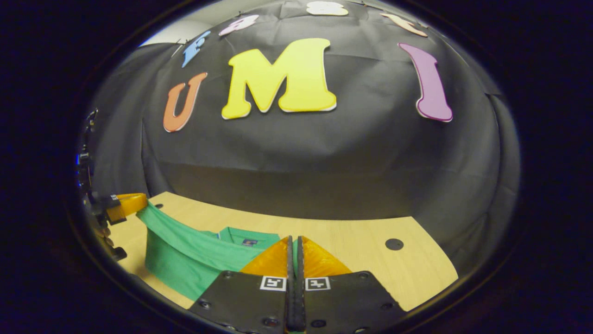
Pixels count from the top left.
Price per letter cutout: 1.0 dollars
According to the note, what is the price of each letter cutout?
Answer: 1.0 dollars
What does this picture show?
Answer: It is a fisheye view from a gripper facing a light wooden table with green fabric on it and a dark backdrop decorated with colourful letters.
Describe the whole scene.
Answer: A wide-angle camera looks over a black gripper with orange-yellow fingers toward a light wooden table. Green fabric lies on the table, with part of it lifted at the left by another orange-yellow tip. Behind it hangs a dark cloth with large coloured letters on it.
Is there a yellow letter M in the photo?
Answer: Yes, there is a yellow letter M.
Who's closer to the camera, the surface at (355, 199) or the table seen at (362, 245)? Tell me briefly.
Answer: Pretty sure it's the table seen at (362, 245).
